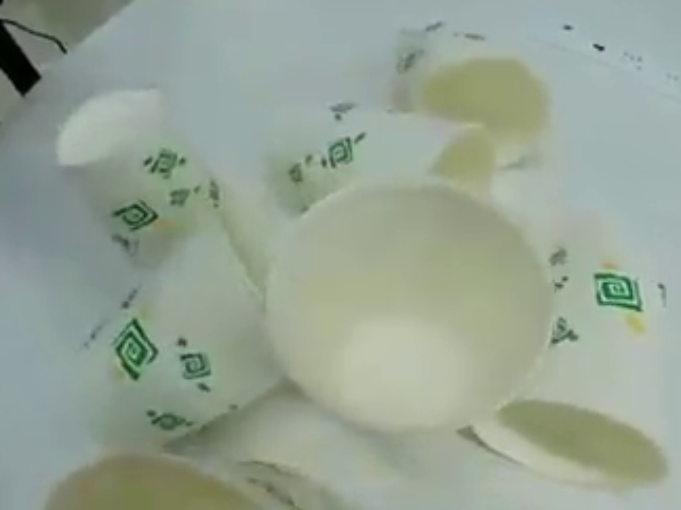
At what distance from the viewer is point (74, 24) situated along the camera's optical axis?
2123 millimetres

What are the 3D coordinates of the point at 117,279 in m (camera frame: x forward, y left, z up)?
(0.225, 0.124, -0.011)

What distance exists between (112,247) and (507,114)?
22.8 cm

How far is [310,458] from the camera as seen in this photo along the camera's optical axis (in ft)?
0.545

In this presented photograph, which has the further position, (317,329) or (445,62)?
(445,62)

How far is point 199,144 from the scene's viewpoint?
274mm

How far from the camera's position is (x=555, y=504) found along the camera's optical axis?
0.144m

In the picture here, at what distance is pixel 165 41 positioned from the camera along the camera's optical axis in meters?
0.368

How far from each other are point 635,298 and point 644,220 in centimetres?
12.1

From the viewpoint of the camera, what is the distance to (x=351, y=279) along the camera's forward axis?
11.8 centimetres

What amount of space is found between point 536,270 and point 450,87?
12.3 cm

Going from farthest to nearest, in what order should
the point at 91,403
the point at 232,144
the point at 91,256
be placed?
the point at 232,144
the point at 91,256
the point at 91,403

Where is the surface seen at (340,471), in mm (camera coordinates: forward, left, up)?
(162, -1, -86)

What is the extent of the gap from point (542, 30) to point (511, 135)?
187 millimetres

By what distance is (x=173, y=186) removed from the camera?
0.183 metres

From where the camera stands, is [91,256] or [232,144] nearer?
[91,256]

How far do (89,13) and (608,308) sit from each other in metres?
3.055

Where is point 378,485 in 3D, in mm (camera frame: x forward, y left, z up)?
(157, -16, -90)

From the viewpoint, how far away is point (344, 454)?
166 millimetres

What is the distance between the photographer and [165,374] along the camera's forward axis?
0.445 ft

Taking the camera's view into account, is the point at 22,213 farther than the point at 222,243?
Yes

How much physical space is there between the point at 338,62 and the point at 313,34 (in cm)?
5.2

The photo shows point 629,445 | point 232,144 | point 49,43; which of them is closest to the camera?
point 629,445
